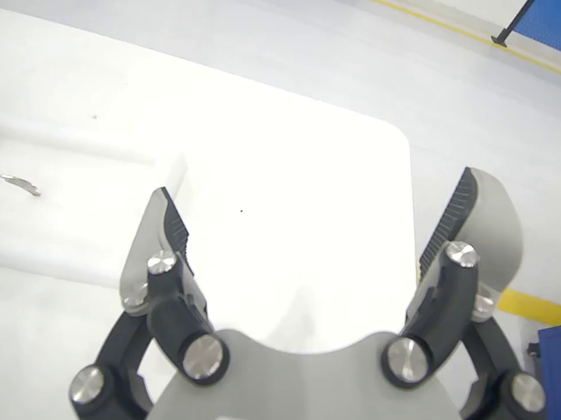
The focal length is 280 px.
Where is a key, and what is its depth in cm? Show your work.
Pixel: (19, 184)
Edges: (2, 174), (40, 193)
Apparent span = √((40 - 2)² + (193 - 174)²) = 42 px
Real span ≈ 4.6 cm
Distance = focal length × real span / apparent span = 280 × 4.6 / 42 = 30.7 cm
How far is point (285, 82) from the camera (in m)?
1.624
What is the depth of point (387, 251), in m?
0.362
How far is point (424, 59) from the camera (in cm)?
213.0
